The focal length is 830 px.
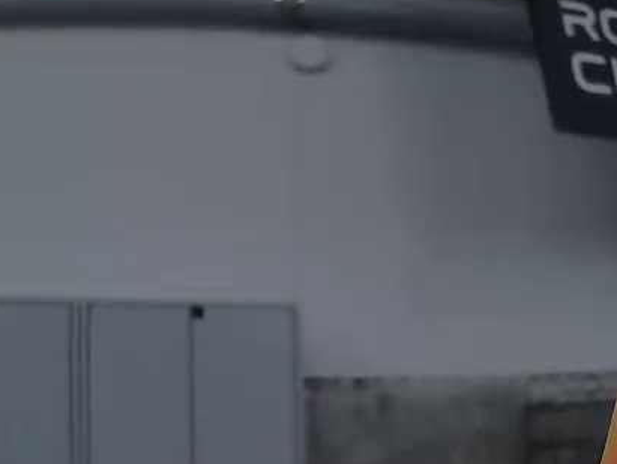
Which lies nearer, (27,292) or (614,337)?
(27,292)

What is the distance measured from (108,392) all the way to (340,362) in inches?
46.73

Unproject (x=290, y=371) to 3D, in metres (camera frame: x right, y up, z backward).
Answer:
(-0.081, -0.627, -3.698)

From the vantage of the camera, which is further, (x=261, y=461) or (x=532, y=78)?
(x=532, y=78)

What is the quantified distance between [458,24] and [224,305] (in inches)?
82.38

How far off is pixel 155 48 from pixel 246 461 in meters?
2.141

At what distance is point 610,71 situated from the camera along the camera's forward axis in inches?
136.74

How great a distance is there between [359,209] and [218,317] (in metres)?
0.990

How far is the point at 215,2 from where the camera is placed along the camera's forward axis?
4.235 m

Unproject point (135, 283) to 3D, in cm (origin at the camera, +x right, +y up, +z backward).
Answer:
(-82.5, -24.0, -389.7)

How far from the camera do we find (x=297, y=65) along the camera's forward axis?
14.160 feet

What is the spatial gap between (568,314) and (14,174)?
306.8cm

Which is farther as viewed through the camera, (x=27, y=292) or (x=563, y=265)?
(x=563, y=265)

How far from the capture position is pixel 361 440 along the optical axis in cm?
412.0

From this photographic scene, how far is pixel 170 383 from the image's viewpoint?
3.596 metres

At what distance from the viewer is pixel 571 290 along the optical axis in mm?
4483

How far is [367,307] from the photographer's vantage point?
4.169 metres

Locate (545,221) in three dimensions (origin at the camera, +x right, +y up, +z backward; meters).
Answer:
(1.338, 0.070, -4.514)

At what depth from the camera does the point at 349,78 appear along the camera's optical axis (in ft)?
14.395

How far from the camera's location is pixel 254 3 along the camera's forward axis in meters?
4.266

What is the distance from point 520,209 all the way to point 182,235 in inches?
73.21
